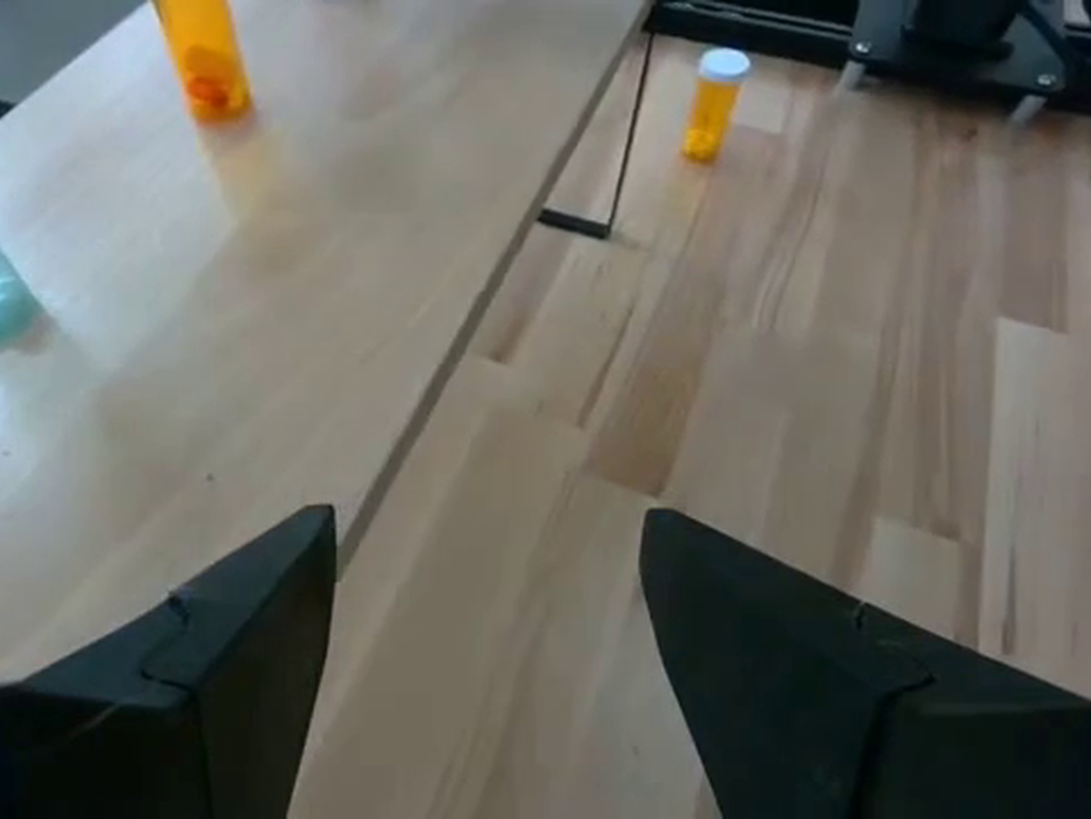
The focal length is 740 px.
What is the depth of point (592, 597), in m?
0.309
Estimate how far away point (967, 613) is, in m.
0.297
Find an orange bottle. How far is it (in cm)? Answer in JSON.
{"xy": [212, 60], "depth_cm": 24.8}
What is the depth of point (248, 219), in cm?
23.0
